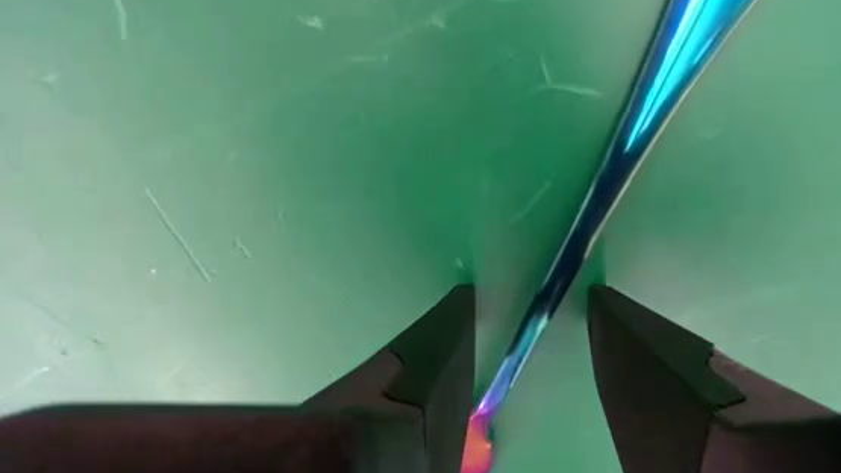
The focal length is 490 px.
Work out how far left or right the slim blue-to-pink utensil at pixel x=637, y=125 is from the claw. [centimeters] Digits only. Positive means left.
-1.7

